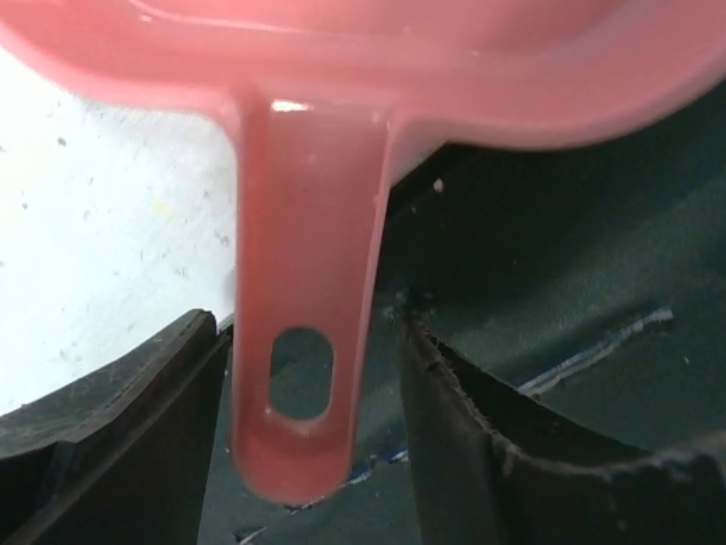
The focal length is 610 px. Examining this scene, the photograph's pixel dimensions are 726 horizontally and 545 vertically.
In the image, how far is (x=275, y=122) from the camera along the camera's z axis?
0.367 feet

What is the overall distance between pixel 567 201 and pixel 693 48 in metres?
0.04

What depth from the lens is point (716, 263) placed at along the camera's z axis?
0.14m

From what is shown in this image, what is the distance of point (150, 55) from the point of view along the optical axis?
0.391 ft

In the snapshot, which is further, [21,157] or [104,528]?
[21,157]

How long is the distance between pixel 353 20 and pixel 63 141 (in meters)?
0.08

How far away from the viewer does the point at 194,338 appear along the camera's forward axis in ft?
0.39

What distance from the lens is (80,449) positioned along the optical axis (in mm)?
67

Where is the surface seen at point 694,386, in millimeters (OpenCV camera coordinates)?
(87, 30, 164)

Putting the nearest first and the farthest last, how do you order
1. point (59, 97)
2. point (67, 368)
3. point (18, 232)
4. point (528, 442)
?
1. point (528, 442)
2. point (59, 97)
3. point (18, 232)
4. point (67, 368)

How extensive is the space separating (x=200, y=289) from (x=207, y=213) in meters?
0.02

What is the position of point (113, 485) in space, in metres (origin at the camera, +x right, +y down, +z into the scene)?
(-0.032, 0.027, 0.076)

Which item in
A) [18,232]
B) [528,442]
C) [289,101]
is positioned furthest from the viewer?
[18,232]

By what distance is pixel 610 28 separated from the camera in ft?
0.39

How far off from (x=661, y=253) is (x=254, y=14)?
0.348ft

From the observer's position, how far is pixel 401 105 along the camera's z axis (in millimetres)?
112

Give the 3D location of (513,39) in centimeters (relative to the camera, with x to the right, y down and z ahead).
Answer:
(3.0, -4.6, 12.0)

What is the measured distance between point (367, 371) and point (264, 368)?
0.04 meters

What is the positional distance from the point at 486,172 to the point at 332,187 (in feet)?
0.13

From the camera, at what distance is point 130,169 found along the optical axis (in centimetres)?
14.4

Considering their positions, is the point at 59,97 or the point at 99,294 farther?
the point at 99,294

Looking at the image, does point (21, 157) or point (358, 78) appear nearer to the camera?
point (358, 78)

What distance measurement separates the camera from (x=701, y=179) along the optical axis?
5.27 inches
